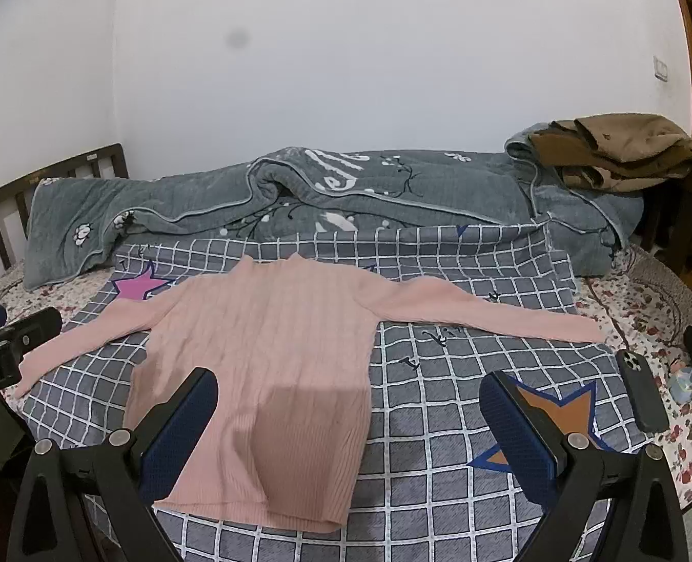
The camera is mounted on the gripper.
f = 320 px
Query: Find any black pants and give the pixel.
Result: I can't tell, because I don't see any black pants.
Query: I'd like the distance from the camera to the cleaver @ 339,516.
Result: The camera can't see the cleaver from here.
